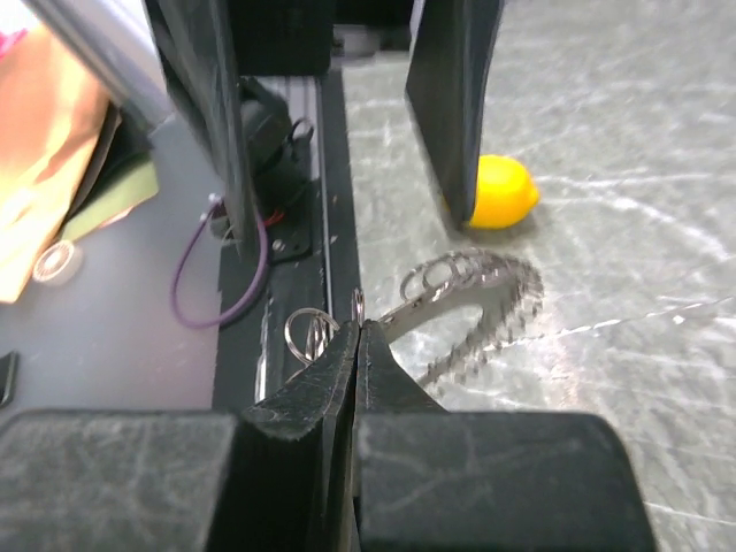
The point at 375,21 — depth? 17.5 cm.
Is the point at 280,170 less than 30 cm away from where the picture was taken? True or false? False.
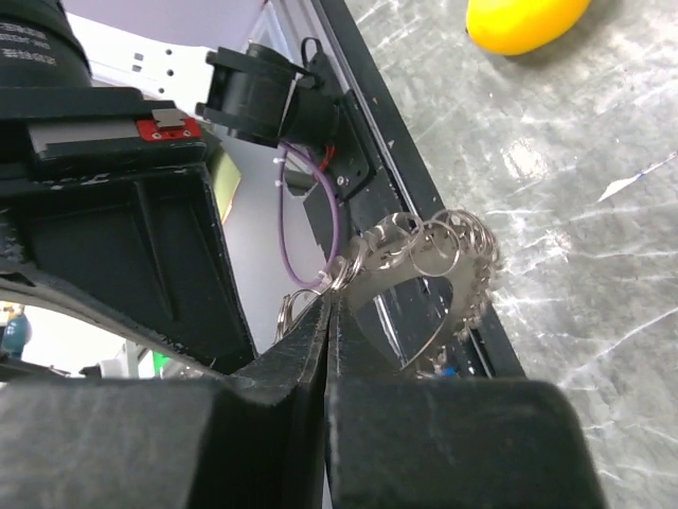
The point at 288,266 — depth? 52.6 cm.
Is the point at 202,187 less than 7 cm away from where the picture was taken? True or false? False.
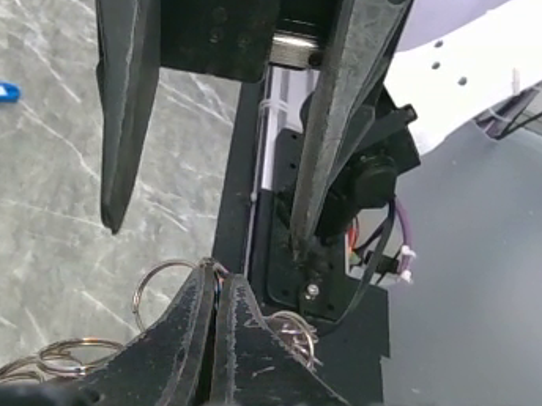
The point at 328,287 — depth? 50.1 cm.
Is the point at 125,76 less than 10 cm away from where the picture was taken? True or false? False.
